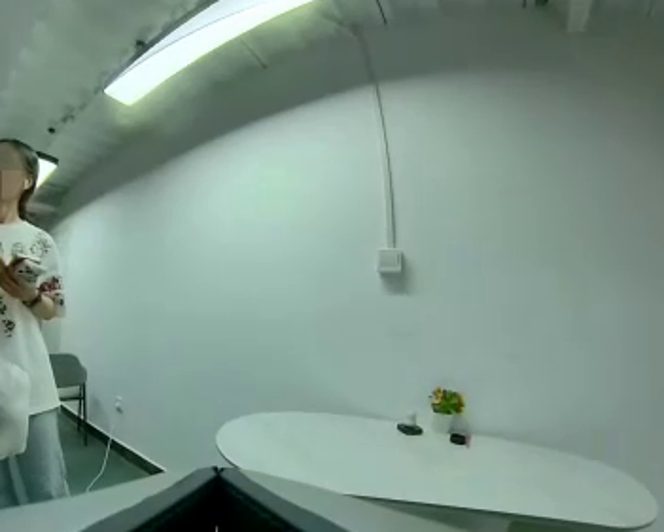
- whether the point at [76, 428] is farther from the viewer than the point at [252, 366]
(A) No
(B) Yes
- (B) Yes
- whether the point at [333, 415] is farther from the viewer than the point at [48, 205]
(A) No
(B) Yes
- (A) No
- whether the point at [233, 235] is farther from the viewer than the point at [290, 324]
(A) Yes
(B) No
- (A) Yes
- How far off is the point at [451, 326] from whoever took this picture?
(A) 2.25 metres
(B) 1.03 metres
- (B) 1.03 metres
